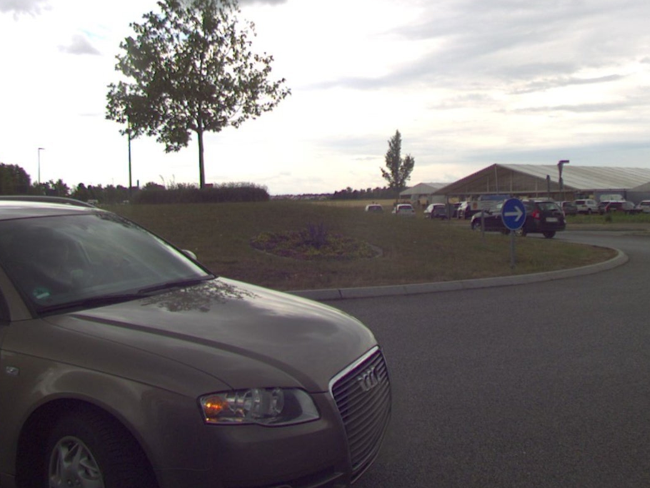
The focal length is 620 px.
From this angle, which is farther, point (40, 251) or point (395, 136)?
point (395, 136)

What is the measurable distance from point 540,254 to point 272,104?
9492 millimetres

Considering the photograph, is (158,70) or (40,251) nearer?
(40,251)

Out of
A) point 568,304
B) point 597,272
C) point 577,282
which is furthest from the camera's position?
point 597,272

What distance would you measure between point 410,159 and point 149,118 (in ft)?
75.6

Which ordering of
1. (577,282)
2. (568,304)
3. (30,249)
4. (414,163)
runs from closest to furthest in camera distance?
(30,249)
(568,304)
(577,282)
(414,163)

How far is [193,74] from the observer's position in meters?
19.1

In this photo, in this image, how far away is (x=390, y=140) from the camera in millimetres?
38585

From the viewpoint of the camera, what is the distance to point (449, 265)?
11.7 metres

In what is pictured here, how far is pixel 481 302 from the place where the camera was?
846 cm

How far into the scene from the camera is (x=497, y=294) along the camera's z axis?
8.96 m

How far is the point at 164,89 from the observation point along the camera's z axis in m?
17.6

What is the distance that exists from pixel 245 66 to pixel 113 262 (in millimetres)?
16208

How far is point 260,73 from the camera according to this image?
18671 mm

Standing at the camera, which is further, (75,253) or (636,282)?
(636,282)

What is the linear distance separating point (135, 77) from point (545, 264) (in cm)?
1352

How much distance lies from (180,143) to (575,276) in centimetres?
1135

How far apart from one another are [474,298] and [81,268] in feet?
19.4

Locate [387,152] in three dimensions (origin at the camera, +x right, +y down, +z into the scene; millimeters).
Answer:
(3937, -5630, 39084)

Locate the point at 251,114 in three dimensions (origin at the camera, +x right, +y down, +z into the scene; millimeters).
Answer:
(-2480, -4250, 20729)

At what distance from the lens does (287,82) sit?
60.9 feet

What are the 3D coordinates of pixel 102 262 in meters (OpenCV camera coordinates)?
(-1.34, 0.11, 3.71)

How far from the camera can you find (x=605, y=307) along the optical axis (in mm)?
8120
